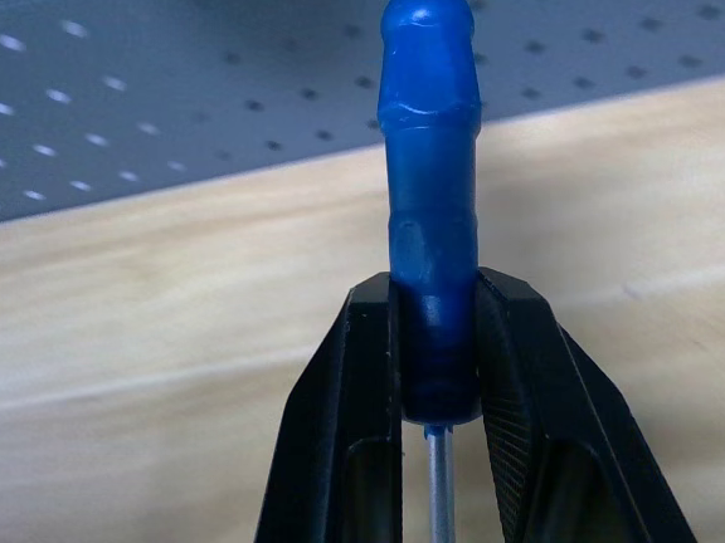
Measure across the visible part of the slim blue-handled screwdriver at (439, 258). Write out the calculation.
True size: about 1.6 cm
Endpoints: (390, 258), (476, 258)
Size in pixels = 476 - 390 = 86 px
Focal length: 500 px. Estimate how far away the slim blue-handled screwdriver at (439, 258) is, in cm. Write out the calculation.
Depth = focal length * true size / size in pixels = 500 * 1.6 / 86 = 9.3 cm
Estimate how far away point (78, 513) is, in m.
0.171
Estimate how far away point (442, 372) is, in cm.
8.7
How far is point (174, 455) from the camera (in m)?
0.176
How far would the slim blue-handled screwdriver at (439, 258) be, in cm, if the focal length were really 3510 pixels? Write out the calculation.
Depth = focal length * true size / size in pixels = 3510 * 1.6 / 86 = 65.3 cm
